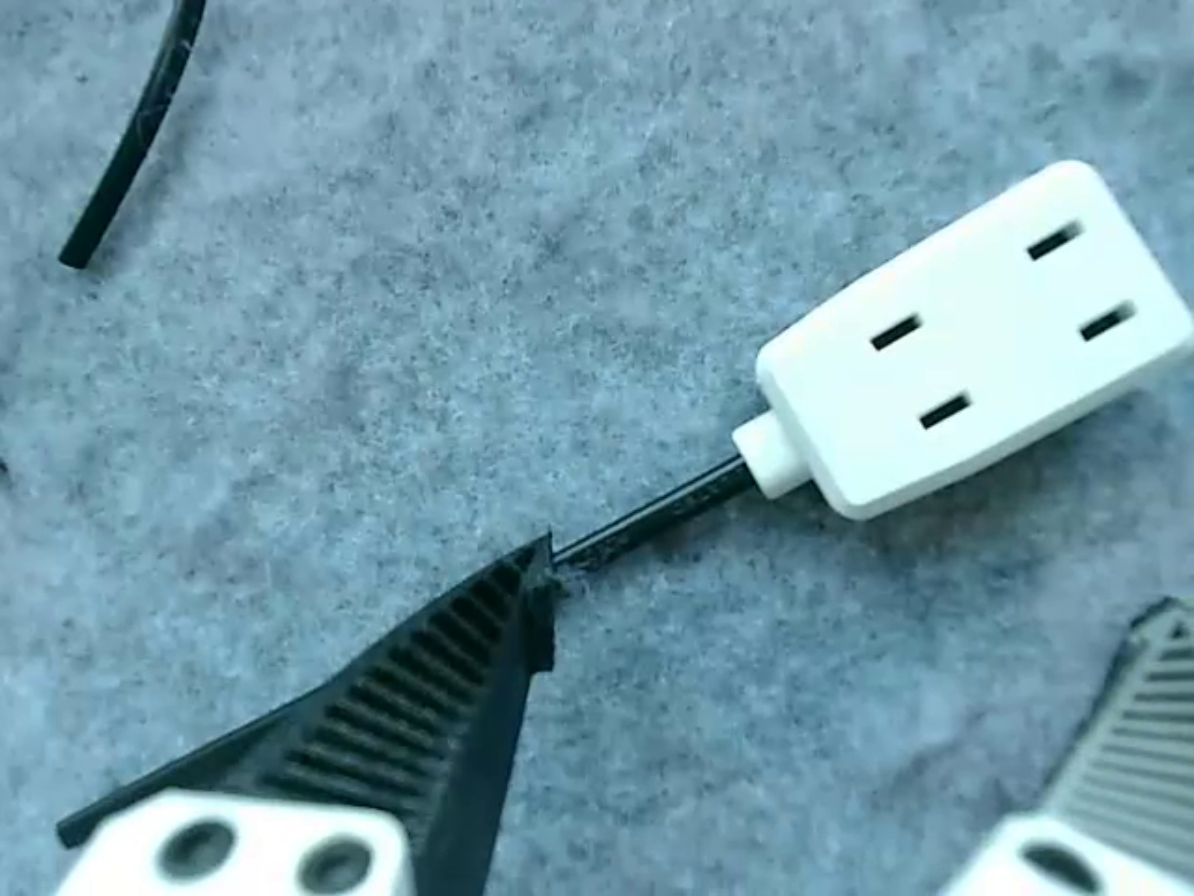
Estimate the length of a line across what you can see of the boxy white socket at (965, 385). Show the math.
Actual size ≈ 2.9 cm
Endpoints: (891, 261), (1007, 454)
Size in pixels = √((1007 - 891)² + (454 - 261)²) = 225 px
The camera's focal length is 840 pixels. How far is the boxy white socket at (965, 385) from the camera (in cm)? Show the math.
Distance = focal length · actual size / size in pixels = 840 · 2.9 / 225 = 10.8 cm
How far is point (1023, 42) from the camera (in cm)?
12.7
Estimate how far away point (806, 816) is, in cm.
12.5
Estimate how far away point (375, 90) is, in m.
0.141
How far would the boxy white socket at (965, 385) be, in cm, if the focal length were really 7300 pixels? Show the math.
Distance = focal length · actual size / size in pixels = 7300 · 2.9 / 225 = 94.1 cm
